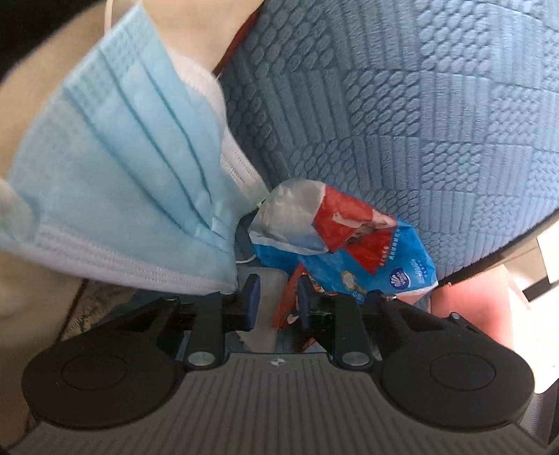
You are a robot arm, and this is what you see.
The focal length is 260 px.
(1) What distance is the small red packet @ (288,308) from the camera at?
Solution: 0.176m
(2) Find which of the light blue face mask @ (122,174) and the blue quilted cushion @ (401,104) lies farther from the camera.
Solution: the blue quilted cushion
(3) How far is it from the blue-and-red bag @ (349,252) over to the light blue face mask @ (122,174)?
Solution: 0.174m
(4) From this vantage point, how far off is the spot at (461,314)?
Solution: 0.271m
